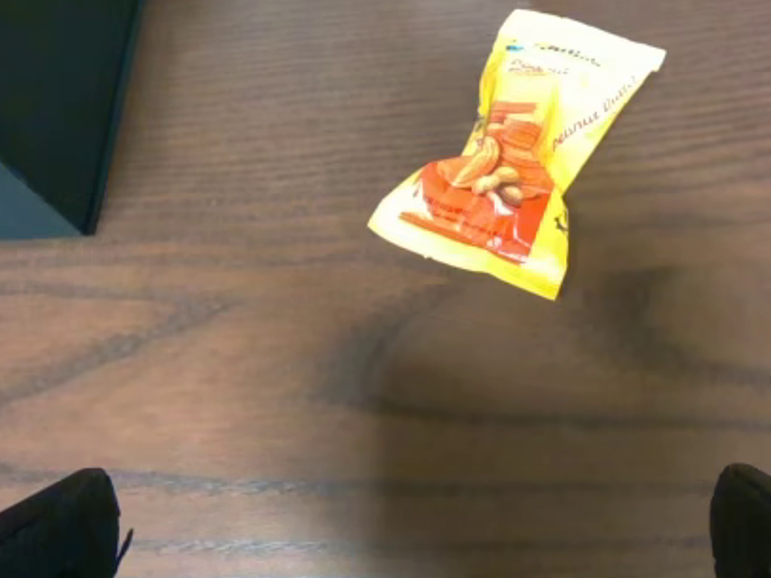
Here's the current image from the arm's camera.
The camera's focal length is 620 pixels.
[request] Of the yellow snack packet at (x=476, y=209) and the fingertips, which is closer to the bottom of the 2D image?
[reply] The fingertips are nearer the bottom of the 2D image than the yellow snack packet at (x=476, y=209).
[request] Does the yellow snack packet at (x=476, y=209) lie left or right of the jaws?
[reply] Right, as far as I can tell.
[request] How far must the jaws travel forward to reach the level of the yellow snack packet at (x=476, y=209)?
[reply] 11.8 cm.
